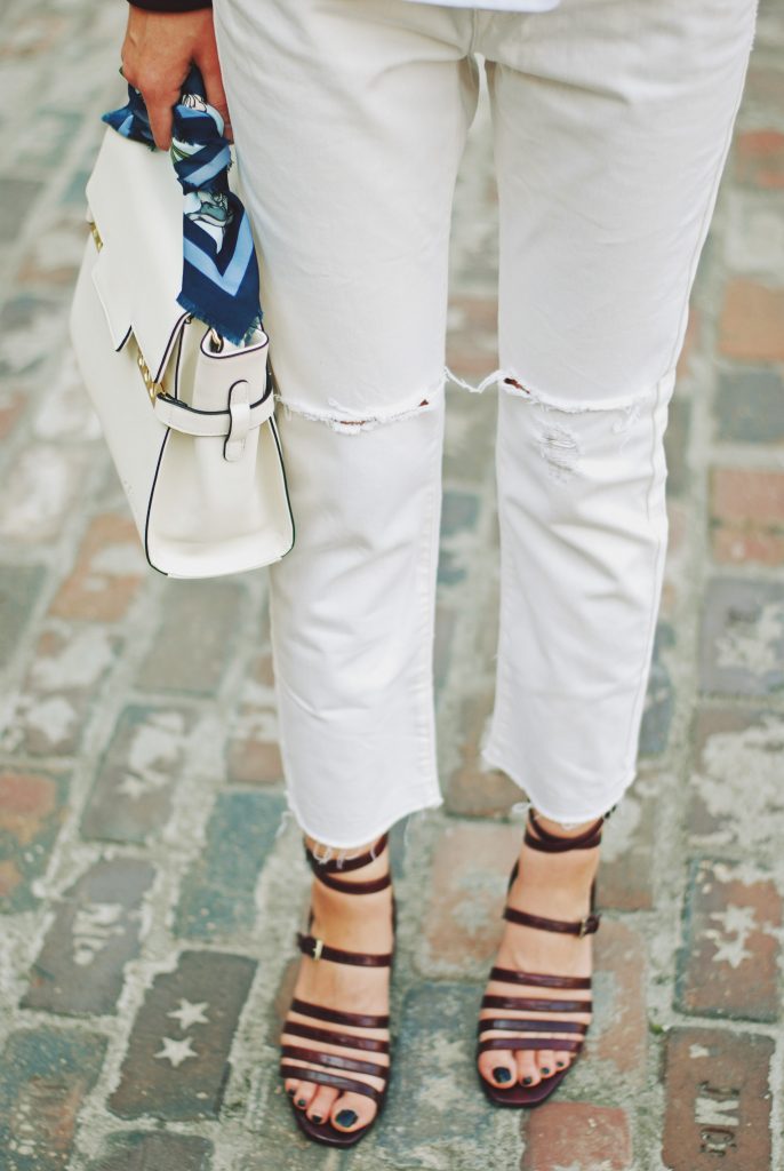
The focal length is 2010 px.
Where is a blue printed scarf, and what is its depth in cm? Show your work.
Location: (204, 210)
Edges: (192, 65), (241, 342)
Size in the image = √((241 - 192)² + (342 - 65)²) = 281 px
Real size ≈ 20.4 cm
Depth = focal length × real size / size in the image = 2010 × 20.4 / 281 = 145.9 cm
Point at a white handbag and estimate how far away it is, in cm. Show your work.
Location: (173, 381)
Edges: (109, 128), (232, 571)
Size in the image = √((232 - 109)² + (571 - 128)²) = 460 px
Real size ≈ 35.3 cm
Depth = focal length × real size / size in the image = 2010 × 35.3 / 460 = 154.2 cm
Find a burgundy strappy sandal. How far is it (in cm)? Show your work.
Location: (335, 1014)
Edges: (330, 1145), (349, 860)
Size in the image = √((349 - 330)² + (1145 - 860)²) = 286 px
Real size ≈ 26.1 cm
Depth = focal length × real size / size in the image = 2010 × 26.1 / 286 = 183.4 cm
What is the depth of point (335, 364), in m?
1.51
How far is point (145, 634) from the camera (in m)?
2.30
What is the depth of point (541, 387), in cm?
157.6
